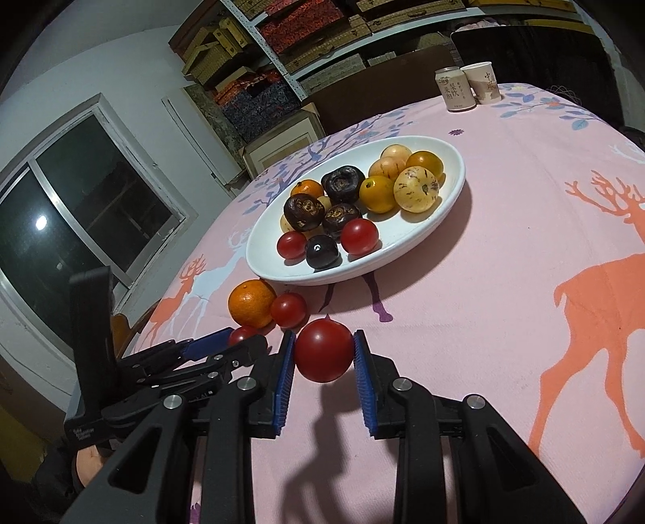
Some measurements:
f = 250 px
Q1. depth of the counter at 503,290
A) 50.3 centimetres B) 12.7 centimetres C) 31.8 centimetres D) 20.1 centimetres
A1. B

Q2. Let me know the depth of the surface at 248,143.
A) 87.4 centimetres B) 155.8 centimetres C) 277.7 centimetres
A2. B

Q3. In this picture, how far from the camera is the surface at 284,394?
A) 12.4 centimetres B) 8.2 centimetres
A3. B

Q4. Taking depth into account, what's the distance between the counter at 503,290 and the surface at 284,394?
A) 30.5 centimetres B) 66.7 centimetres C) 14.0 centimetres D) 6.4 centimetres
A4. C

Q5. Estimate how far from the lens the surface at 202,302 is.
A) 68.6 centimetres B) 33.3 centimetres C) 16.2 centimetres
A5. B

